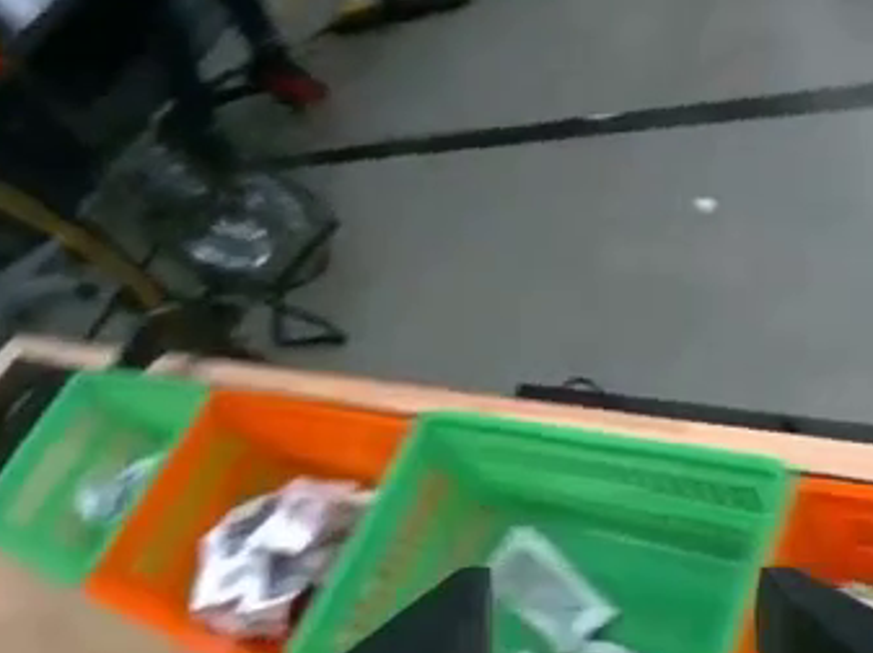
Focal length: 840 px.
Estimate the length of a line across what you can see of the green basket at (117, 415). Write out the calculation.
True size ≈ 11.7 cm
Edges: (19, 559), (141, 375)
Size in pixels = √((141 − 19)² + (559 − 375)²) = 221 px
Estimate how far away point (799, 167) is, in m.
1.630
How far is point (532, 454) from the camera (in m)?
0.306
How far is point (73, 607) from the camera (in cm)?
47.3
